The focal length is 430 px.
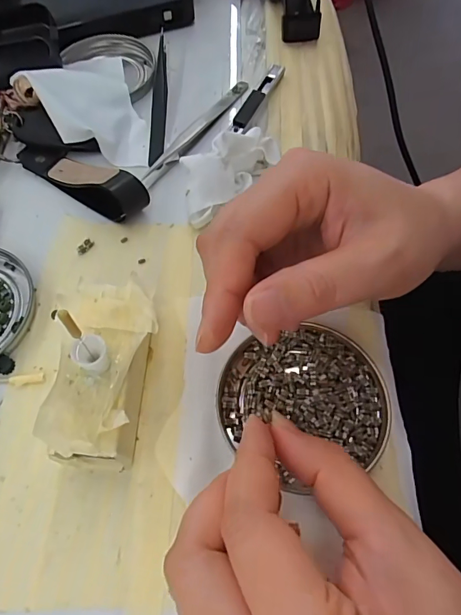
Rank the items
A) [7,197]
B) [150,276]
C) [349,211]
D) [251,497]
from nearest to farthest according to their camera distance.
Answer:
[251,497]
[349,211]
[150,276]
[7,197]

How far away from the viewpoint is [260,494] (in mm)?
135

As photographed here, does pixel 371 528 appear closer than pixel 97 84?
Yes

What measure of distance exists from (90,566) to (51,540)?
0.068 ft

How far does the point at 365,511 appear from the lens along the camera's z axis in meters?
0.144

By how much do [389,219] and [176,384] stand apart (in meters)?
0.128

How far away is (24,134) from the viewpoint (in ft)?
0.899

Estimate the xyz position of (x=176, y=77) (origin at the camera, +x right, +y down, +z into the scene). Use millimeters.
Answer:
(-42, -181, 323)

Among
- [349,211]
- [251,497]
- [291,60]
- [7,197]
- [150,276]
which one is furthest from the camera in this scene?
[291,60]

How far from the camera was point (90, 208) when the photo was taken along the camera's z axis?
266mm

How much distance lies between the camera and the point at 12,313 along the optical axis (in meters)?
0.237

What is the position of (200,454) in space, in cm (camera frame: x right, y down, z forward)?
(-1.4, 6.8, 20.4)

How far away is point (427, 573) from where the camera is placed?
0.134m

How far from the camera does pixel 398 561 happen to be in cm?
13.5

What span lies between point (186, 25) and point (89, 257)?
0.778ft

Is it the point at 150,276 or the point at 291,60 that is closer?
the point at 150,276

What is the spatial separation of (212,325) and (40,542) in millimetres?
129

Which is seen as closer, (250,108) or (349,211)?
(349,211)

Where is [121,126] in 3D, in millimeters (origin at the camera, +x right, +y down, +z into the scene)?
(-77, -128, 291)

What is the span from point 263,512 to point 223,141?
209 mm

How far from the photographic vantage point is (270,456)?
150 mm

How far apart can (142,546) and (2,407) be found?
0.097m

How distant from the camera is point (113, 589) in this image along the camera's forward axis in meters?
0.183
